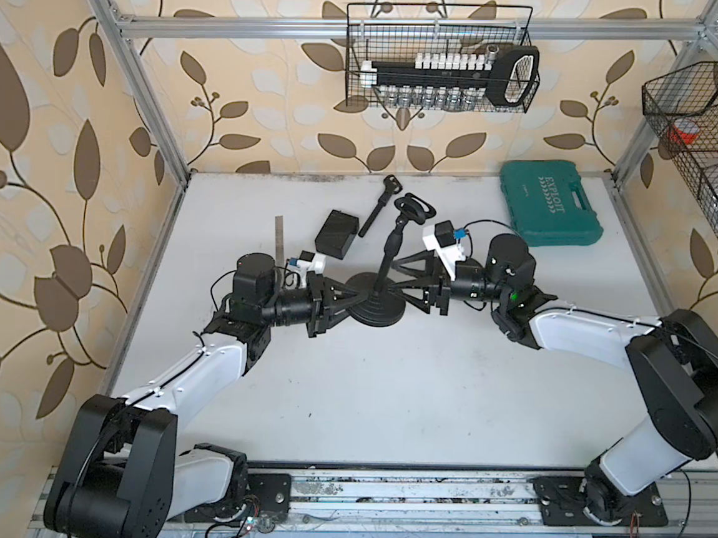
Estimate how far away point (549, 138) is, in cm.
116.6
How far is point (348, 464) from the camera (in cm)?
79.3
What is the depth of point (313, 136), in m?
1.165
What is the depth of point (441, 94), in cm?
88.7
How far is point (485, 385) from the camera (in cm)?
88.8
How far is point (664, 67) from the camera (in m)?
1.014
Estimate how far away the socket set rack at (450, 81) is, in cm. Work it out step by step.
Edge pixels: (450, 54), (450, 108)
Physical span ≈ 10.5 cm
Apparent span = 108 − 54 = 54 px
Focal length ≈ 460 px
Depth = focal length × physical span ÷ apparent span = 460 × 10.5 ÷ 54 = 89.4 cm
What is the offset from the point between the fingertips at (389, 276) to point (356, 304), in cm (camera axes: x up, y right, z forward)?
-4.4, -5.6, -1.5
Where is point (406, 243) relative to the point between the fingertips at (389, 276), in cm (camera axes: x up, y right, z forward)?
5.9, 2.4, -6.3
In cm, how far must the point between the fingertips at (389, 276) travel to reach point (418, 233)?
10.7
